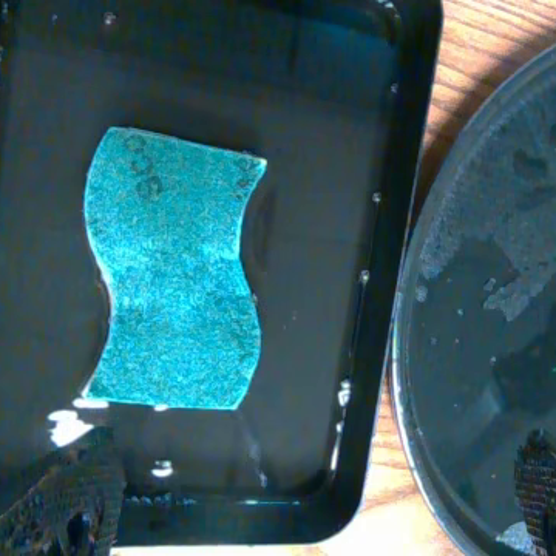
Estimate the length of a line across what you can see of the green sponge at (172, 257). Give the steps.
True span ≈ 12.8 cm
Edges: (169, 408), (176, 138)
Apparent span = √((176 - 169)² + (408 - 138)²) = 270 px
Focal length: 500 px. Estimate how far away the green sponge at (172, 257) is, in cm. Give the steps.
Depth = focal length × true span / apparent span = 500 × 12.8 / 270 = 23.7 cm
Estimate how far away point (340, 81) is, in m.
0.250
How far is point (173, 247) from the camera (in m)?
0.235
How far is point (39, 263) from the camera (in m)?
0.221
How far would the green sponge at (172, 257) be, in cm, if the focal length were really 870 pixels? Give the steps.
Depth = focal length × true span / apparent span = 870 × 12.8 / 270 = 41.2 cm
